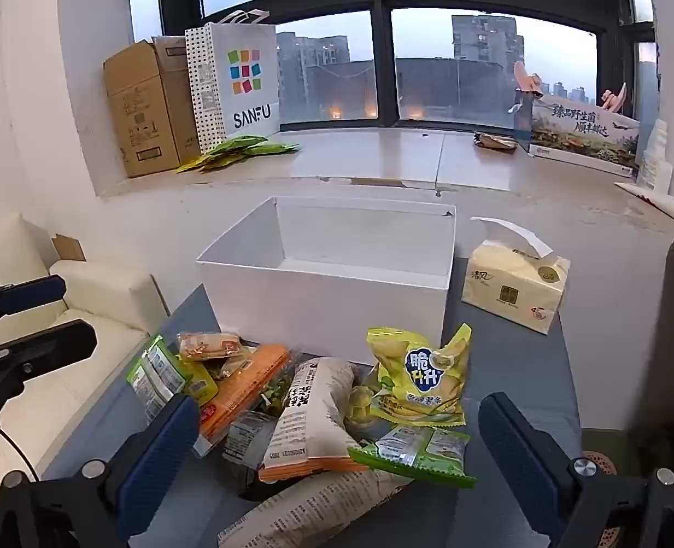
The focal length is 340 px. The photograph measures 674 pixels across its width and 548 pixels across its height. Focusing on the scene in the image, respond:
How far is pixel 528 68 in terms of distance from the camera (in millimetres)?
747

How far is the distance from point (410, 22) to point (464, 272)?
817 mm

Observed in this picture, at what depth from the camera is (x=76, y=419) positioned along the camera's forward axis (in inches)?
23.31

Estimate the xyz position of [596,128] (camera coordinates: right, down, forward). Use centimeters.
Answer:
(60.5, -35.7, 56.2)

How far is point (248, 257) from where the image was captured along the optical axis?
489 mm

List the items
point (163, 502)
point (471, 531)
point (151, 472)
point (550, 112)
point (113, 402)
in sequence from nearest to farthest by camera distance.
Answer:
1. point (151, 472)
2. point (471, 531)
3. point (163, 502)
4. point (113, 402)
5. point (550, 112)

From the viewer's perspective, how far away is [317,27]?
88.9 centimetres

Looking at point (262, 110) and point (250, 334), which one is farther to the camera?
point (262, 110)

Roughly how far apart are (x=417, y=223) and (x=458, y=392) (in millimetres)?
266

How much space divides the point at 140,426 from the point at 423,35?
3.737ft

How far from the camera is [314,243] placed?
1.824 feet

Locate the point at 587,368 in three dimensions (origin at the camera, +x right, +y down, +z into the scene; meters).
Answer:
(0.555, 0.195, 0.570)

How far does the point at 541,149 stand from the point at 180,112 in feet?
3.026

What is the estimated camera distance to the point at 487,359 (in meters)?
0.362

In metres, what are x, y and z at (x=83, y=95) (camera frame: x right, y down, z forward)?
(-0.707, -0.522, 0.648)

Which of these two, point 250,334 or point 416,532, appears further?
point 250,334

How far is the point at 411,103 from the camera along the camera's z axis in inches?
37.45

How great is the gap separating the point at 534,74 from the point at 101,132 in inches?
48.52

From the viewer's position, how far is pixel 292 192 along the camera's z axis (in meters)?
0.595

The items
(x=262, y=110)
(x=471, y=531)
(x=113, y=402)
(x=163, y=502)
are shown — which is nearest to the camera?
(x=471, y=531)

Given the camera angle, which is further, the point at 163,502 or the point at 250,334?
the point at 250,334

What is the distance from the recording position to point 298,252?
0.576 meters

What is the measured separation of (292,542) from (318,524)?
2.4 centimetres
